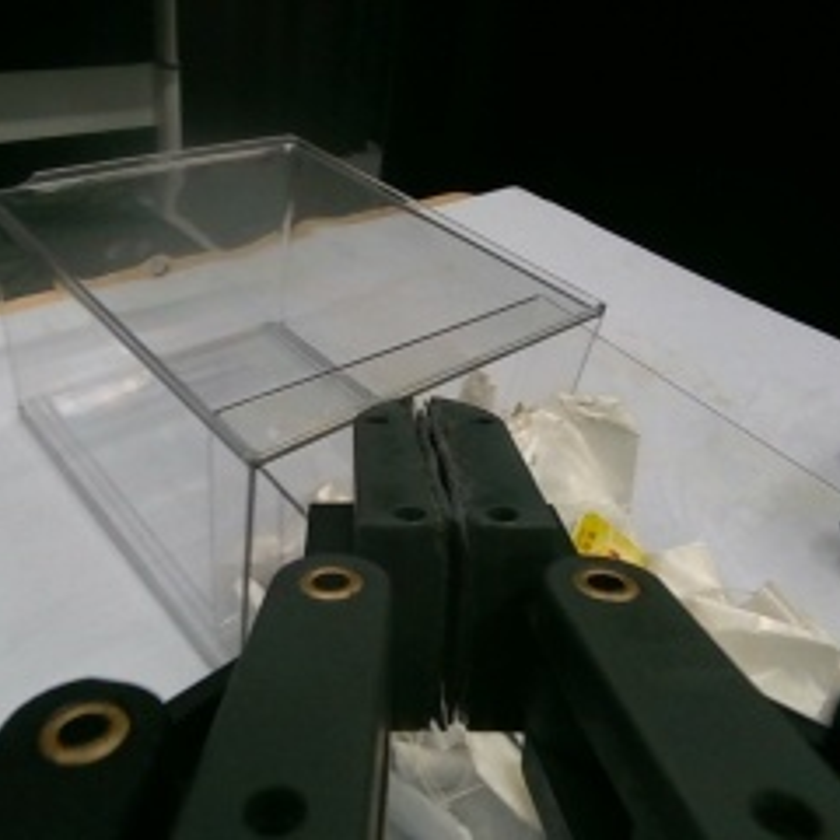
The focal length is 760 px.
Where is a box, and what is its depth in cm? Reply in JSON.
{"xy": [239, 295], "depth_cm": 40.6}
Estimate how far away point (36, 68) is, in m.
1.67
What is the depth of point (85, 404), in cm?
27.5
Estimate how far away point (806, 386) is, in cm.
46.0
